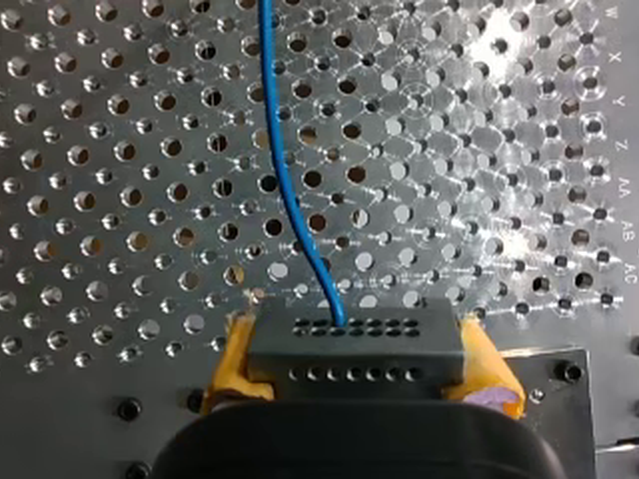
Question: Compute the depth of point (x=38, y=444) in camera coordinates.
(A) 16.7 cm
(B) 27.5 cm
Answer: B

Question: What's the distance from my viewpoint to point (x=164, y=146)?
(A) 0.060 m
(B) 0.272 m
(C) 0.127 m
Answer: B

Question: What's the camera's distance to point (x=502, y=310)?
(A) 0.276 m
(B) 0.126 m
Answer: A

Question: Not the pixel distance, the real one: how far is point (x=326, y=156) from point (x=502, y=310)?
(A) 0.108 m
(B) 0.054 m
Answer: A

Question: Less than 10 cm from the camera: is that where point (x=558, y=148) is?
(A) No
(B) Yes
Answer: A

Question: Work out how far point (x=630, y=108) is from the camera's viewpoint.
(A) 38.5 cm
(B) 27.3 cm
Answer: B

